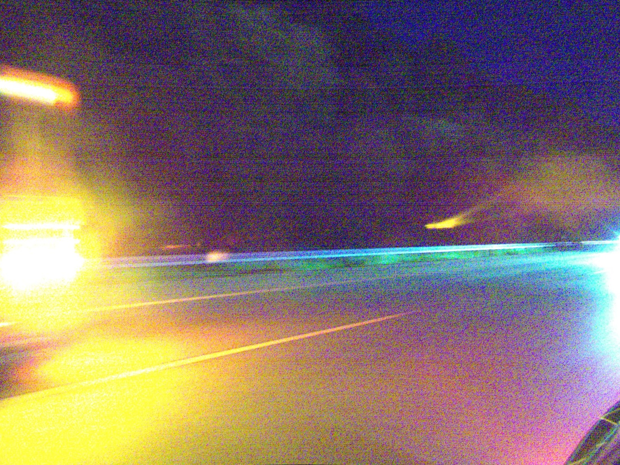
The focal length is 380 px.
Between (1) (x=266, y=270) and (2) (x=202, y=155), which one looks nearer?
(1) (x=266, y=270)

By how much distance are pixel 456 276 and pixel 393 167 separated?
12832 mm

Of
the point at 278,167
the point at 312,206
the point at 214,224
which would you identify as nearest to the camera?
the point at 214,224

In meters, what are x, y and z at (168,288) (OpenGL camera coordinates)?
(-3.71, -1.40, -10.03)

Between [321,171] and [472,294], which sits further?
[321,171]

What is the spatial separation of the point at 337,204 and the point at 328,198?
665 millimetres

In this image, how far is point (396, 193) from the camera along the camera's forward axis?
30.0 m

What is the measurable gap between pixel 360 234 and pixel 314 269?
652 centimetres

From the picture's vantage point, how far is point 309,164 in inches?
933

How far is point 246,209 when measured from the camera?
55.9 ft

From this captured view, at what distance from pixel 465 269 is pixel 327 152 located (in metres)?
11.7

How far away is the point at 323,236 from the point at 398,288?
31.5ft

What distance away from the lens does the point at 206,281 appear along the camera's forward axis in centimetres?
1138

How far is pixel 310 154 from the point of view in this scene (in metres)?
24.7

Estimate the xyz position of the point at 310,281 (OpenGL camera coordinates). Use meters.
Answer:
(0.01, -1.42, -11.57)

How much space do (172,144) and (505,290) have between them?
1621cm

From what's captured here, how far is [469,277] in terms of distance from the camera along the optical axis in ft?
41.8

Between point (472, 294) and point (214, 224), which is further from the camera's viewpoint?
point (214, 224)

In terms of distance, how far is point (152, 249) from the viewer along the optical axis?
46.1 ft

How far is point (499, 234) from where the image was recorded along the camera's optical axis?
33.1 metres

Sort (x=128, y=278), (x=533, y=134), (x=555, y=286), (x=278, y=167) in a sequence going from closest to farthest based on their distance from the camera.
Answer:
1. (x=555, y=286)
2. (x=128, y=278)
3. (x=278, y=167)
4. (x=533, y=134)

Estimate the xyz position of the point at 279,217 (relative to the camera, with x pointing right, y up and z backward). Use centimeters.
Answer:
(-158, 74, -1943)

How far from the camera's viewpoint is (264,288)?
391 inches
